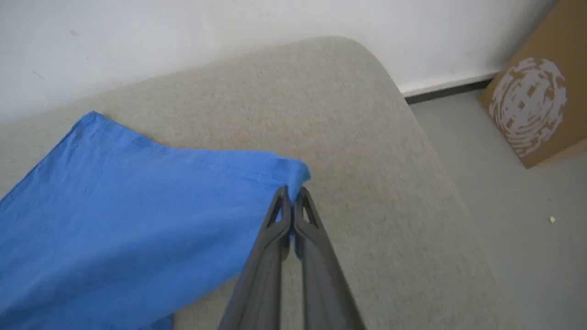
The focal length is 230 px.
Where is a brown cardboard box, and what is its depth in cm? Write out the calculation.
Pixel: (537, 105)
Edges: (533, 31), (533, 166)
Apparent span = 166 - 31 = 135 px
Real span ≈ 31.5 cm
Depth = focal length · real span / apparent span = 230 · 31.5 / 135 = 53.7 cm
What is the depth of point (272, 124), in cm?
26.1
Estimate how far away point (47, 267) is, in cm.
19.2
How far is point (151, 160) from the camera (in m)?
0.24
